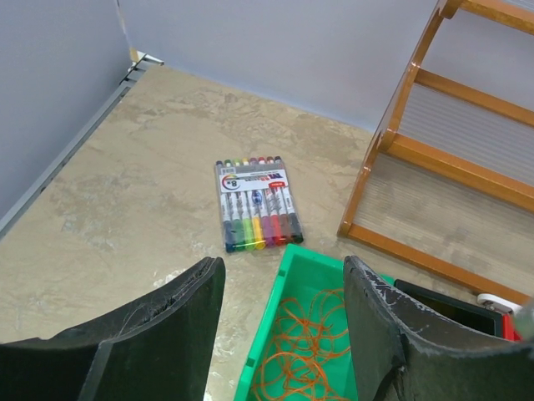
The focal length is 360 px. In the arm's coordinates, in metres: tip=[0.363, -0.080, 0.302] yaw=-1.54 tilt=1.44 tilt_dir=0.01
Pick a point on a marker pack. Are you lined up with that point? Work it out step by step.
Marker pack: at (260, 219)
Spot straight below the gripper: (254, 364)
Gap right in the image: about -0.001 m
Gap up in the image: about 0.189 m
Image right, in the arm's axes = (cos(yaw), sin(yaw)) = (cos(-1.54), sin(-1.54)) = (0.031, -1.000)
Image up, in the arm's axes = (-sin(yaw), cos(yaw)) = (1.000, 0.031)
Move = gap right * image right + gap up * image up = -0.001 * (0.031, -1.000) + 0.189 * (1.000, 0.031) = (0.189, 0.007) m
Goal = tip + move = (0.363, -0.080) + (0.189, 0.007) = (0.552, -0.073) m
Distance to move = sqrt(0.189^2 + 0.007^2) = 0.189 m
Lined up (within 0.02 m)? 0.189 >= 0.02, so no
